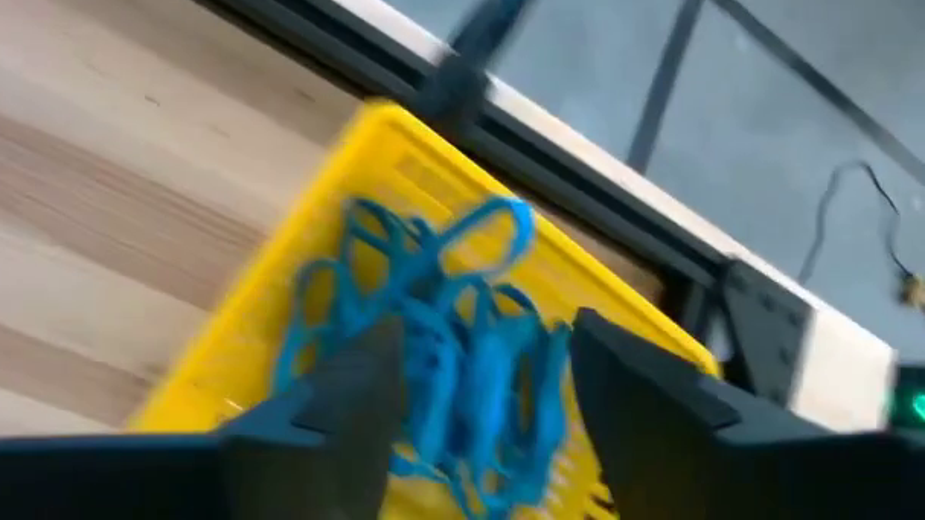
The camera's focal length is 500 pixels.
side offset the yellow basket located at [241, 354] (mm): 81 left
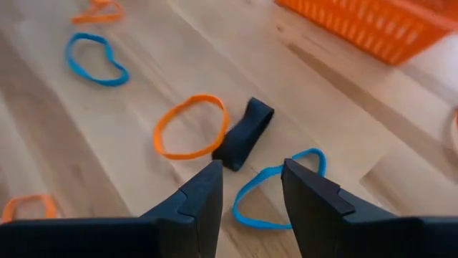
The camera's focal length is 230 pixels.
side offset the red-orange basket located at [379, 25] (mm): 81 right
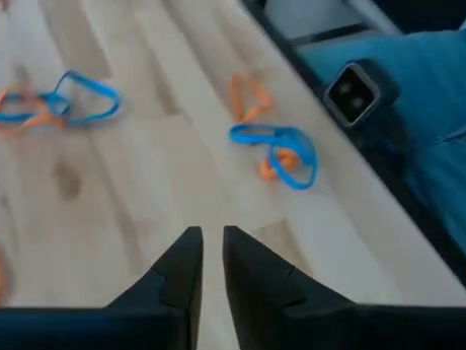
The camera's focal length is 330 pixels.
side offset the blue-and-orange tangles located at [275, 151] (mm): 65 right
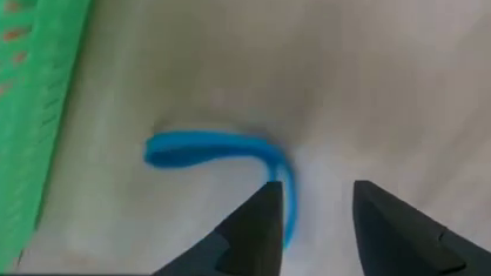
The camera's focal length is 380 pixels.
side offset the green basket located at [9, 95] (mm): 80 left
